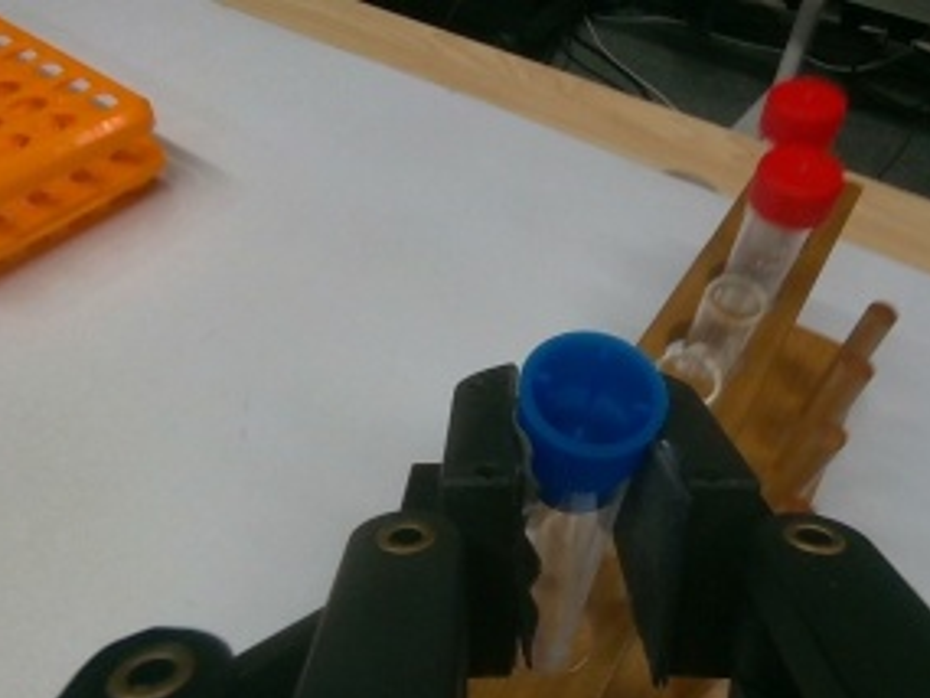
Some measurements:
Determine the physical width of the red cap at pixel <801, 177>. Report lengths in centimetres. roughly 1.8 cm
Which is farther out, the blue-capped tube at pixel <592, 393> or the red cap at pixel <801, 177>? the red cap
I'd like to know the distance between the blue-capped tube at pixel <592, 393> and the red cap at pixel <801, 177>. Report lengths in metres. roughly 0.106 m
